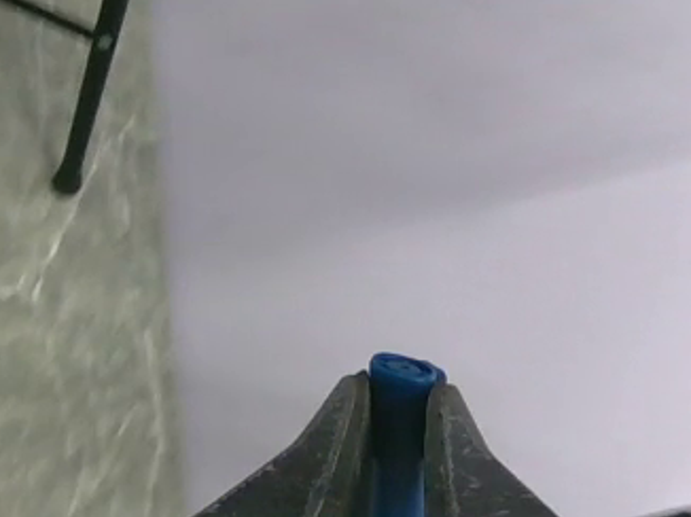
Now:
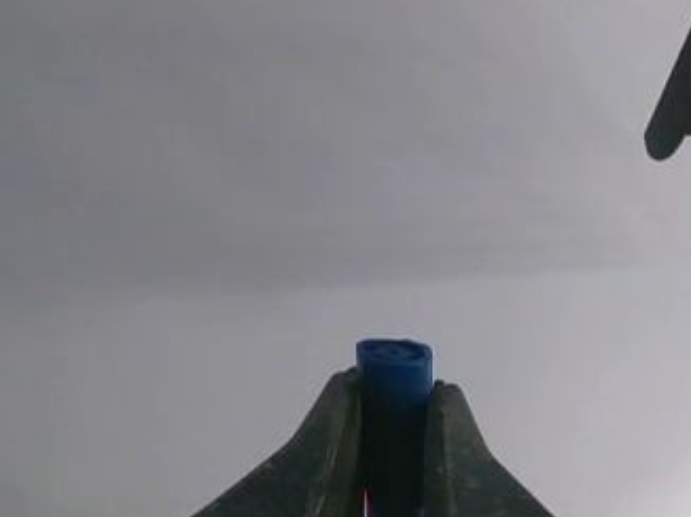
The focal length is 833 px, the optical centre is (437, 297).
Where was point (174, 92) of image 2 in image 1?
[375, 60]
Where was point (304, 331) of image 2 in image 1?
[508, 241]
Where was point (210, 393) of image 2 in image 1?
[441, 301]
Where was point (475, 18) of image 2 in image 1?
out of view
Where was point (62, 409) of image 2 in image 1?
[335, 328]
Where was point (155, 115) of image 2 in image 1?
[364, 84]
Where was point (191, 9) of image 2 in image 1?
out of view
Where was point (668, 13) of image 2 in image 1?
out of view
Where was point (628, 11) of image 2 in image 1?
out of view
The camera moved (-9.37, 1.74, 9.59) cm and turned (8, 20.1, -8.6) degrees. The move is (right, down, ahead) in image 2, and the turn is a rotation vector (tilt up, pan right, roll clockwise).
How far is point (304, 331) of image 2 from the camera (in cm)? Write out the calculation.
In image 1: (508, 241)
Lens distortion: small
Without the rotation = (508, 241) rotated by (-8, -20.1, 8.6) degrees = (210, 347)
Shift in x = 210 - 304 = -94 px
Pixels from centre = 210 - 437 = -227 px
Depth = (focal length · move right - pixels from centre · move ahead) / shift = (833 · (-9.37) - (-227) · 9.59) / (-94) = (-7805.21 - (-2176.93)) / (-94) = -5628.28 / (-94) = 59.9 cm
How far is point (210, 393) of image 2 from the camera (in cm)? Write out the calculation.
In image 1: (441, 301)
Lens distortion: small
Without the rotation = (441, 301) rotated by (-8, -20.1, 8.6) degrees = (126, 400)
Shift in x = 126 - 210 = -84 px
Pixels from centre = 126 - 437 = -311 px
Depth = (focal length · move right - pixels from centre · move ahead) / shift = (833 · (-9.37) - (-311) · 9.59) / (-84) = (-7805.21 - (-2982.49)) / (-84) = -4822.72 / (-84) = 57.4 cm
